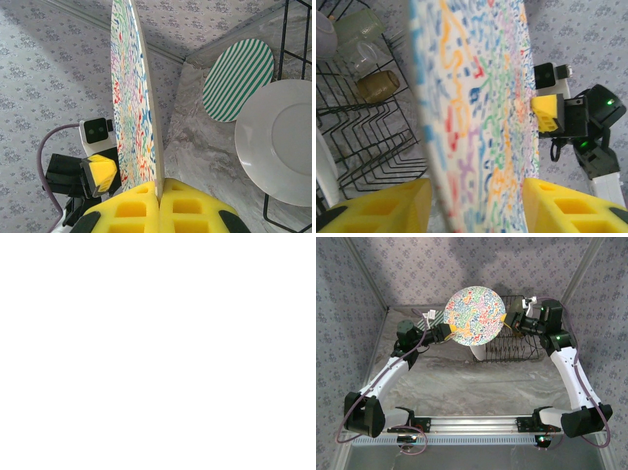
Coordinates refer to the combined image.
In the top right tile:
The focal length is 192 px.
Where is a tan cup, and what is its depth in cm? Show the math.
Pixel: (378, 85)
Edges: (359, 94), (398, 80)
Apparent size = sqrt((398 - 359)^2 + (94 - 80)^2) = 41 px
True size: about 9.8 cm
Distance = focal length * true size / apparent size = 192 * 9.8 / 41 = 45.9 cm
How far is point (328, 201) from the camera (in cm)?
19.0
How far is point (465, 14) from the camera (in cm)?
8.4
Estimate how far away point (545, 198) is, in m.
0.068
